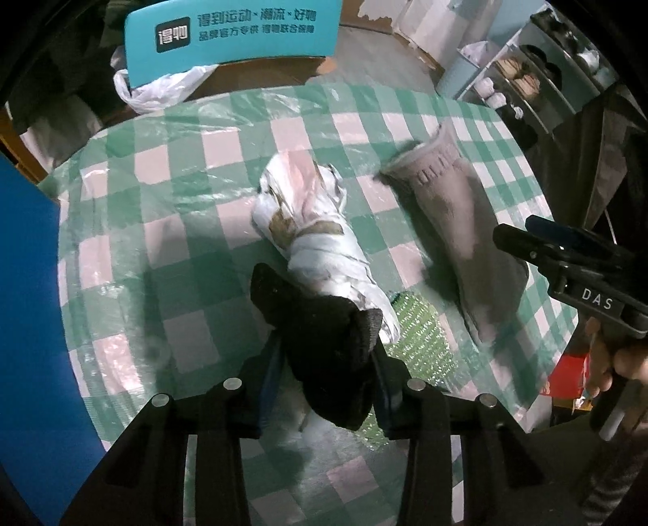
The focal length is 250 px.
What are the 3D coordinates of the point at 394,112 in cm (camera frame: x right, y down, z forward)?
(7.9, -17.5, 22.3)

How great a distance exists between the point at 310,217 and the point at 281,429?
0.140m

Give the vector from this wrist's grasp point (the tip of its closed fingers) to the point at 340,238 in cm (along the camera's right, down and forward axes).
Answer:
(1.1, -5.5, 1.0)

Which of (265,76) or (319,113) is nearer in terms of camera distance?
(319,113)

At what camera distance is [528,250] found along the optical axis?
0.119 metres

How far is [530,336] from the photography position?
214 mm

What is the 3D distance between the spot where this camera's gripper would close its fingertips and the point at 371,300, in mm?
35

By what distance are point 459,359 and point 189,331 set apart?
216 mm

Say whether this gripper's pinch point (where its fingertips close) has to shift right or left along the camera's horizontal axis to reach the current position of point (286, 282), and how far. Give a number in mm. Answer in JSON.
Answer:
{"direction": "left", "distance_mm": 19}

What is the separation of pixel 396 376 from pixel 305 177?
0.132 meters

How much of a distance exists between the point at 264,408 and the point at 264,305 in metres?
0.066

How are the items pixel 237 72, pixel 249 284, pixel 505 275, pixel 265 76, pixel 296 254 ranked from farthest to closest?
1. pixel 265 76
2. pixel 237 72
3. pixel 505 275
4. pixel 249 284
5. pixel 296 254

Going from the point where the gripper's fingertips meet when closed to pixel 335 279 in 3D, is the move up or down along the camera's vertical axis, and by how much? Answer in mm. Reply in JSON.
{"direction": "up", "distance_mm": 31}

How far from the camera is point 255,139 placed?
7.03 inches

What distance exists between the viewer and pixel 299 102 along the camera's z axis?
18.8 centimetres

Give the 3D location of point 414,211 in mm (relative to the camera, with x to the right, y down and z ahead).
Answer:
(86, -57, 216)

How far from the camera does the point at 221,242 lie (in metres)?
0.159

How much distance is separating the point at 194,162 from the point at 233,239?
0.241 feet

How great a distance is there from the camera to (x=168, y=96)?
0.242 metres

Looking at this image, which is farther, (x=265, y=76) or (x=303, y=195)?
(x=265, y=76)

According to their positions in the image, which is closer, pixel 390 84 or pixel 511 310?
pixel 511 310

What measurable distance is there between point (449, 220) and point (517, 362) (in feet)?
0.586

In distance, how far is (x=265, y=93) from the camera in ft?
0.580

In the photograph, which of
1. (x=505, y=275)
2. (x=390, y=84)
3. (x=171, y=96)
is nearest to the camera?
(x=505, y=275)

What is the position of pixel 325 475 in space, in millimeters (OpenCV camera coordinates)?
(2, 146, 135)

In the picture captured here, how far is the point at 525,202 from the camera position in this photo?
266mm

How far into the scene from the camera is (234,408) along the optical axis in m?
0.067
